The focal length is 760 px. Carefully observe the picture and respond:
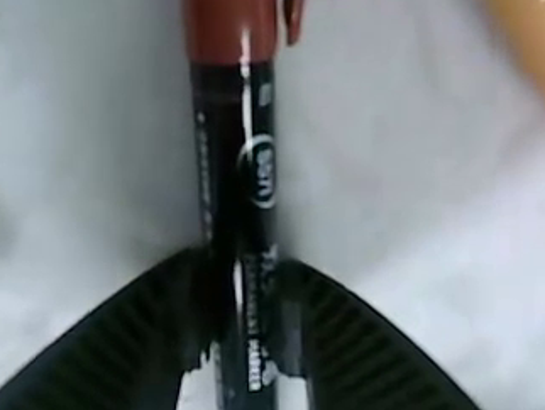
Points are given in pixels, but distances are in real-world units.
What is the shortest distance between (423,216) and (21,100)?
0.073 meters

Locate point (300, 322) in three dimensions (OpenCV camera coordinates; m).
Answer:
(0.004, 0.018, 0.120)

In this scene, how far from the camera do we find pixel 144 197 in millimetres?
135

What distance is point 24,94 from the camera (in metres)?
0.125

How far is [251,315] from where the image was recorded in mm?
129

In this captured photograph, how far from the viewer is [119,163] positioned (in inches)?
5.19

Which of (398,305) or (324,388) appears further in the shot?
(398,305)

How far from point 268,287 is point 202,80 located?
0.118 ft

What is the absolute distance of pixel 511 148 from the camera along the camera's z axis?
0.135 m

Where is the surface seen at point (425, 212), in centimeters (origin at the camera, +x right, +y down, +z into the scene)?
(2.8, 0.1, 13.9)

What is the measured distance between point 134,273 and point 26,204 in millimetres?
23

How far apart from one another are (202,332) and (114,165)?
33 mm

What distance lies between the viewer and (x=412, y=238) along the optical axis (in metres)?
0.140

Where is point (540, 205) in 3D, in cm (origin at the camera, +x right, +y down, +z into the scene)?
(4.9, 0.0, 14.0)

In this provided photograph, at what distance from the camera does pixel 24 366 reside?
10.4cm

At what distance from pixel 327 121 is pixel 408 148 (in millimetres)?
15

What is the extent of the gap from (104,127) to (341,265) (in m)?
0.049

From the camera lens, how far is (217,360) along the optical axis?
13.5 centimetres

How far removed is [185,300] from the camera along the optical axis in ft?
0.402
